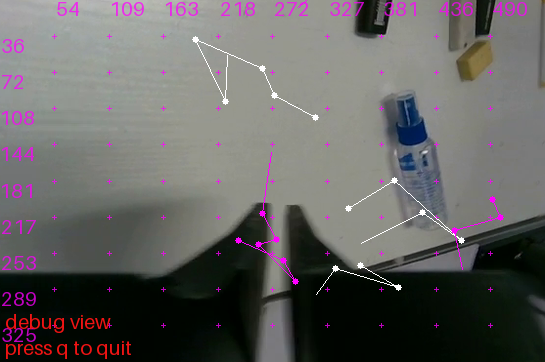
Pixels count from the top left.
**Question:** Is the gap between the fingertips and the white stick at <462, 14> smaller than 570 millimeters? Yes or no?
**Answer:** yes

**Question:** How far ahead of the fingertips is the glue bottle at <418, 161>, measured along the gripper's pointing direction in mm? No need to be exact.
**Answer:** 124

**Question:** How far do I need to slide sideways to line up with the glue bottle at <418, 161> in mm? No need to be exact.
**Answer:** right: 109

